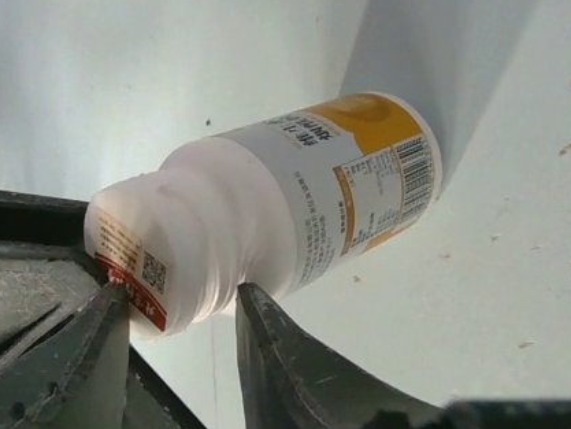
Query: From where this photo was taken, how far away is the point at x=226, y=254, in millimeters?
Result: 140 millimeters.
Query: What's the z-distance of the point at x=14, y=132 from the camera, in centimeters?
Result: 40.9 centimeters.
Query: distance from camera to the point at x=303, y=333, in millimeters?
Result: 108 millimeters.
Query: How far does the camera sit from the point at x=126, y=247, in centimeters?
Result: 13.6 centimeters.
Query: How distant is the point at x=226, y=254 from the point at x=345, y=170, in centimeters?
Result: 4.4 centimeters.
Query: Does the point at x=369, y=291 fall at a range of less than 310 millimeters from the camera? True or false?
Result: True.
